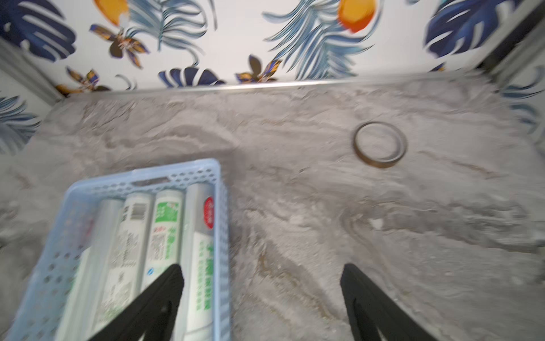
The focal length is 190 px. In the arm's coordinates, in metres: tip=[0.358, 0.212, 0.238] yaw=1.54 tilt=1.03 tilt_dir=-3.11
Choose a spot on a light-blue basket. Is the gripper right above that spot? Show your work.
Light-blue basket: pixel (176, 170)
Spot straight below the gripper: (279, 288)
Gap right in the image ≈ -0.168 m
Gap up in the image ≈ 0.159 m
Image right, in the arm's axes = (cos(yaw), sin(yaw)) = (cos(1.54), sin(1.54)) = (0.031, 1.000)
Image up, in the arm's axes = (-sin(yaw), cos(yaw)) = (-1.000, 0.031)
Move = gap right * image right + gap up * image up = -0.168 * (0.031, 1.000) + 0.159 * (-1.000, 0.031) = (-0.164, -0.163) m
Goal = tip + move = (0.358, 0.212) + (-0.164, -0.163) = (0.194, 0.049) m
Distance to move = sqrt((-0.164)^2 + (-0.163)^2) = 0.231 m
Lined up (within 0.02 m)? 0.231 >= 0.02, so no
